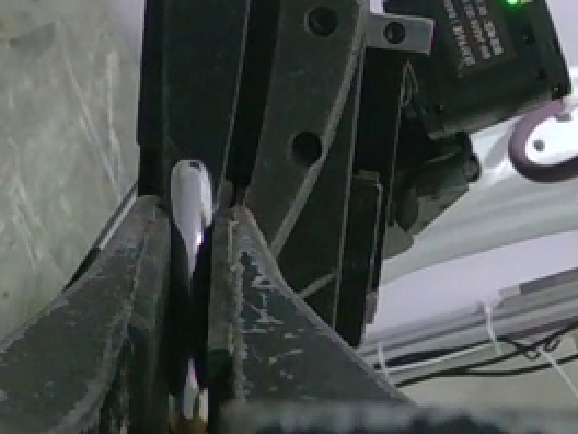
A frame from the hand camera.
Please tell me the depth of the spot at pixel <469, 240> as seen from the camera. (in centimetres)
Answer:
Approximately 54.0 cm.
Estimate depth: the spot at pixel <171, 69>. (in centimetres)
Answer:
I'd say 23.9 cm.
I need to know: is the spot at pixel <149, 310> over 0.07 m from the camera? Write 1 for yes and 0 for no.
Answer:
1
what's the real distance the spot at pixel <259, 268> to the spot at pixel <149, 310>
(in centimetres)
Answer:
Around 1.8 cm.
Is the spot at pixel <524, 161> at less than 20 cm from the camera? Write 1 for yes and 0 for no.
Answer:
0
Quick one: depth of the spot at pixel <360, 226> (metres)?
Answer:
About 0.262 m.
